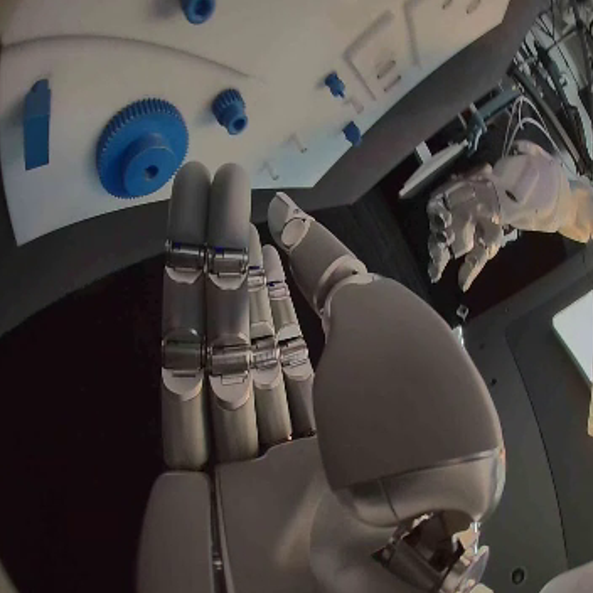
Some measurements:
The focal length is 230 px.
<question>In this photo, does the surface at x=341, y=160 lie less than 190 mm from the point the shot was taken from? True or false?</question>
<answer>False</answer>
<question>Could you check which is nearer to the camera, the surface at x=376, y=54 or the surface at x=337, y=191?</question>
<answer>surface at x=376, y=54</answer>
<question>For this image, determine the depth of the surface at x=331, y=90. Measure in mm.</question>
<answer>172</answer>
